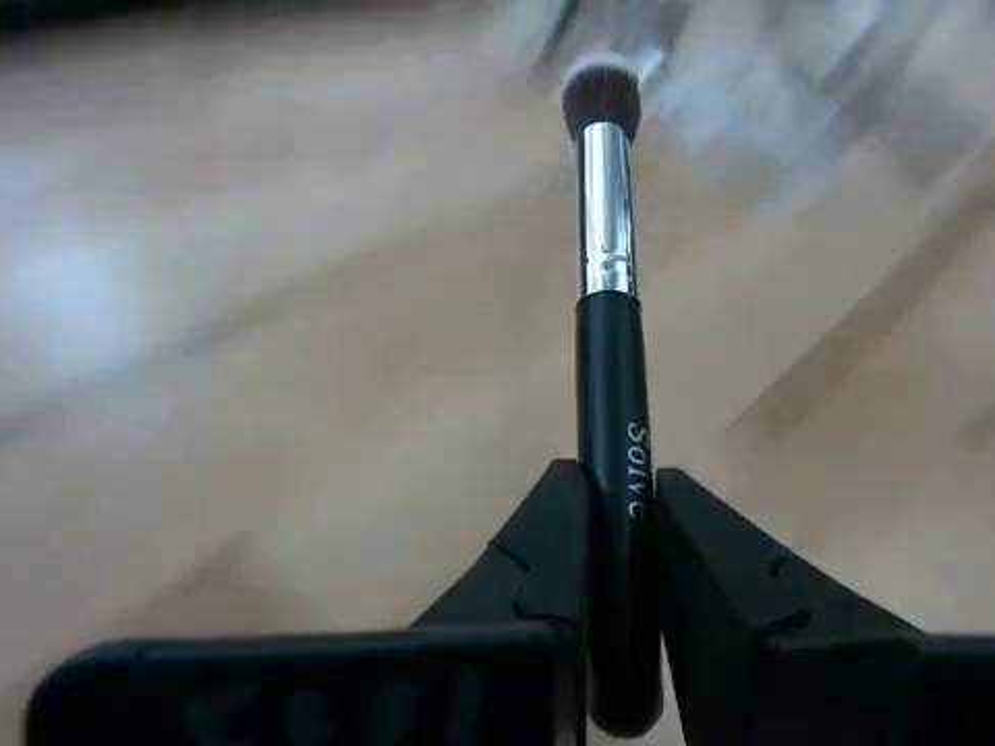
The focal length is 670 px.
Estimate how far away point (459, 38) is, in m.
0.25
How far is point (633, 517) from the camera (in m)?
0.10
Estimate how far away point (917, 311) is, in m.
0.19
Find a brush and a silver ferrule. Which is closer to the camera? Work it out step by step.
Brush: at (604, 110), depth ≈ 14.1 cm
Silver ferrule: at (608, 260), depth ≈ 11.7 cm
Depths: 11.7 < 14.1
Closer to the camera: silver ferrule
